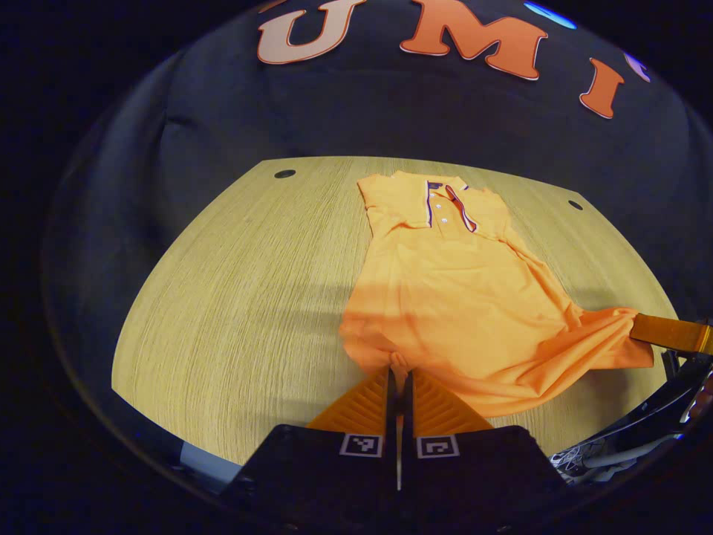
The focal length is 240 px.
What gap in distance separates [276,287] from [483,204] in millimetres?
408

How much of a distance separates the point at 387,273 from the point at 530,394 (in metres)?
0.22

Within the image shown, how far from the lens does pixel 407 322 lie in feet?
0.77

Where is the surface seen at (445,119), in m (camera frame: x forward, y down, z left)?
(0.488, -0.457, -0.214)

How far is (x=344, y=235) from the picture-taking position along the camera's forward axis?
0.35 meters

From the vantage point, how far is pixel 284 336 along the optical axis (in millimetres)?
234

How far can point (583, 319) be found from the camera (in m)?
0.19

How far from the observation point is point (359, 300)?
0.26 meters

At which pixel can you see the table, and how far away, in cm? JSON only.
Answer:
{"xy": [236, 297], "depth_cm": 27.4}

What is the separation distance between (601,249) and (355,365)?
0.57 m

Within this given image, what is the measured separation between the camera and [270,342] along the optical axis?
0.747ft

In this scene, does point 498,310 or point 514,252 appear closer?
point 498,310

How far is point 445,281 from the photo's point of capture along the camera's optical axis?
0.28 m

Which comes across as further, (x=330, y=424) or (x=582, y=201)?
(x=582, y=201)

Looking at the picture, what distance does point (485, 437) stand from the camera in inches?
2.14

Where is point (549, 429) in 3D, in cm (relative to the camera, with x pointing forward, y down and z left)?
(11.8, 18.4, -17.7)

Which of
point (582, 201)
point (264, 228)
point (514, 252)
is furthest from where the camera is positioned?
point (582, 201)

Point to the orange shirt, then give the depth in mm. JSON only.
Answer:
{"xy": [459, 297], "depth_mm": 255}

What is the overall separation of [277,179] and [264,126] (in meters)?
0.24
